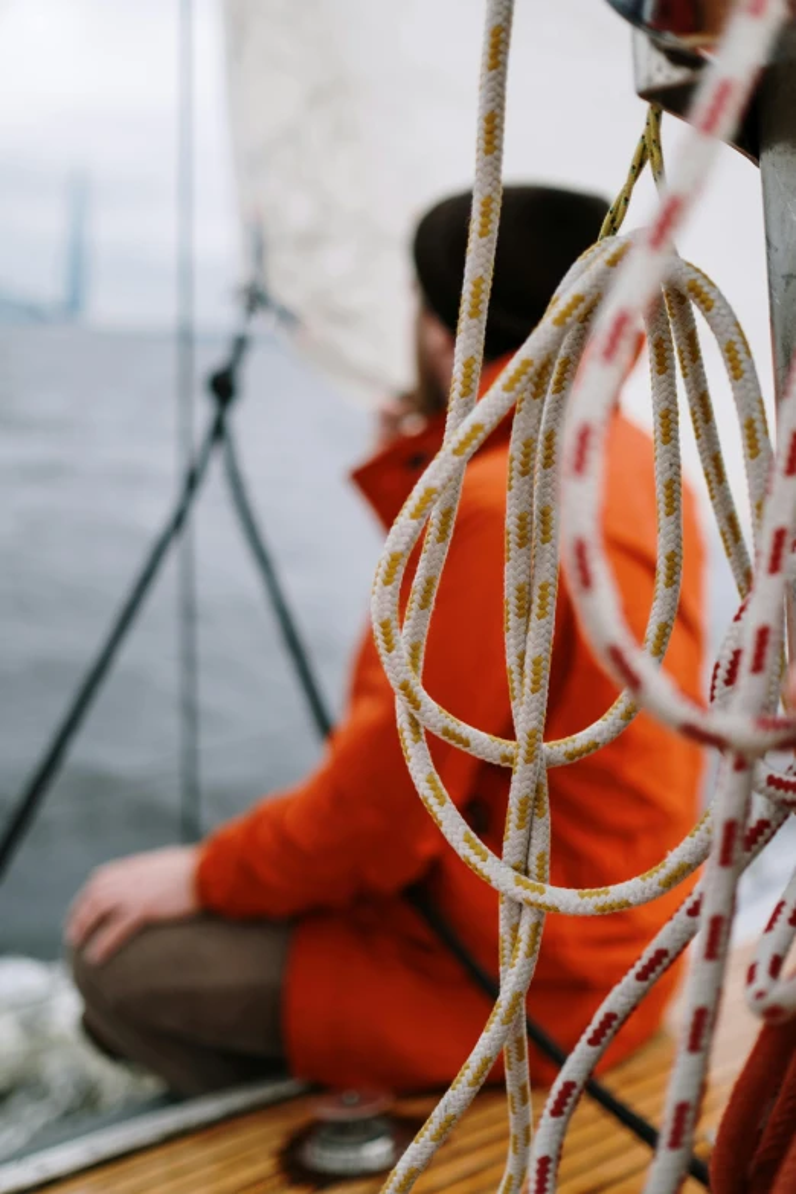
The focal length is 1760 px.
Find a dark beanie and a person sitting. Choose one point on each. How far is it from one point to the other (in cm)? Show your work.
Dark beanie: at (517, 256), depth: about 174.4 cm
Person sitting: at (360, 821), depth: about 193.5 cm
Difference across the image: about 60.4 cm
Depth difference = 193.5 - 174.4 = 19.1 cm
Straight-line distance = sqrt(difference across the image^2 + depth difference^2) = sqrt(60.4^2 + 19.1^2) = 63.3 cm
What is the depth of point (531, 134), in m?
2.86
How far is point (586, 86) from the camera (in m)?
2.63
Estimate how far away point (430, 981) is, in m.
1.99
